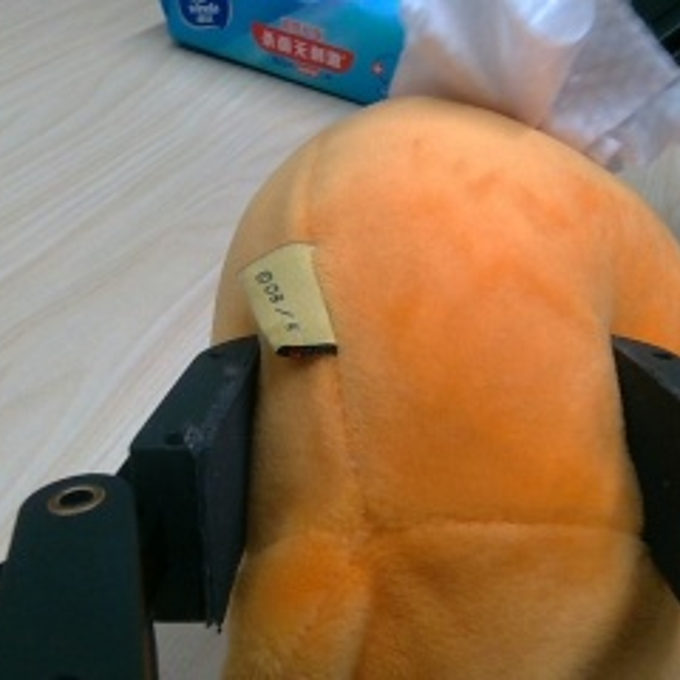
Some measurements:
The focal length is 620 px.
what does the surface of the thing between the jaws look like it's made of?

soft, short-pile plush fabric

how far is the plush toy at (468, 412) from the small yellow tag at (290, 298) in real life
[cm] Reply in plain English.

Around 2.9 cm, point to point.

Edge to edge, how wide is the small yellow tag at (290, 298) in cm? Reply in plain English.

About 1.0 cm across.

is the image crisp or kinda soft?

It's fairly soft and low-res, so fine details look blurry.

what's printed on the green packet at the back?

The packet at the back is blue, and it has white Chinese characters on a red label plus a dark blue logo.

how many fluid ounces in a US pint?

There are 16 US fluid ounces in a US pint.

